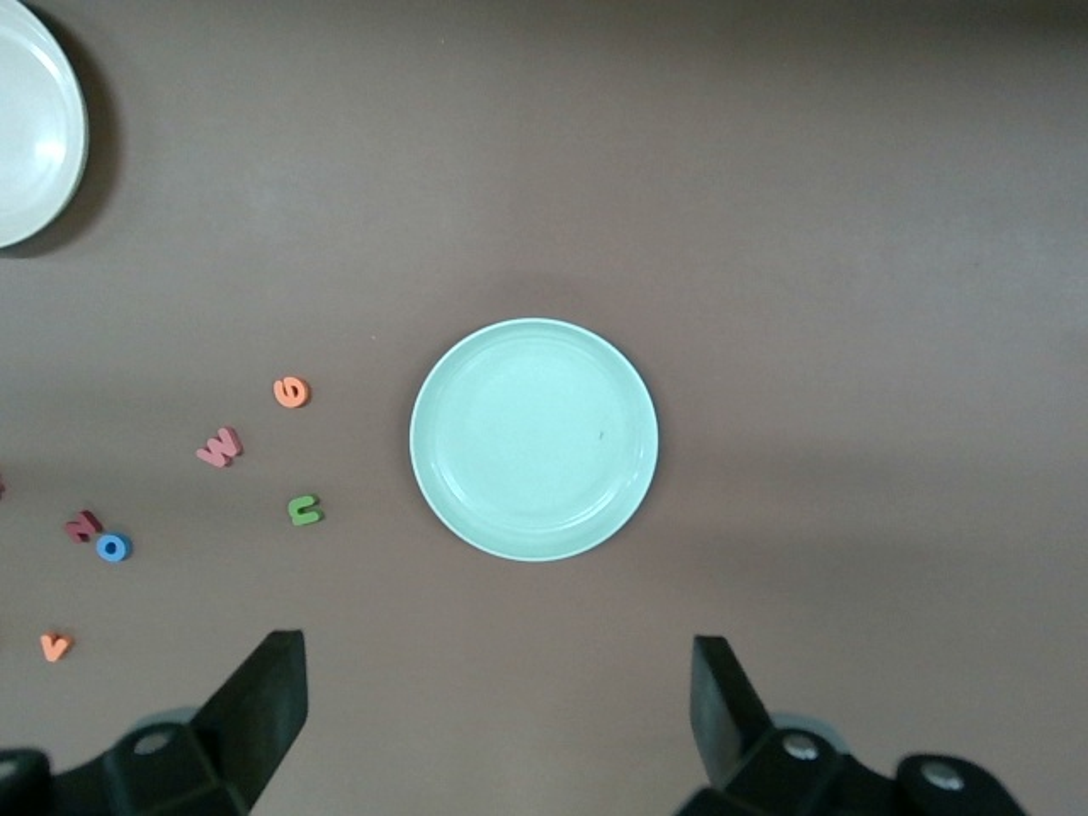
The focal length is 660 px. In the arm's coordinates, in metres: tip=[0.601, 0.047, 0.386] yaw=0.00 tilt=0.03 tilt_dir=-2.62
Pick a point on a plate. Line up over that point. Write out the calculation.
Plate: pixel (534, 420)
Where the gripper would land: (543, 421)
Error right in the image ≈ -0.007 m
Error up in the image ≈ 0.001 m
Image right, in the arm's axes = (cos(yaw), sin(yaw)) = (cos(0.00), sin(0.00)) = (1.000, 0.000)
Image up, in the arm's axes = (-sin(yaw), cos(yaw)) = (0.000, 1.000)
Move = error right * image right + error up * image up = -0.007 * (1.000, 0.000) + 0.001 * (0.000, 1.000) = (-0.007, 0.001) m
Target = tip + move = (0.601, 0.047) + (-0.007, 0.001) = (0.594, 0.048) m
Distance to move = sqrt((-0.007)^2 + 0.001^2) = 0.007 m
Lined up before moving (within 0.02 m)? 0.007 < 0.02, so yes
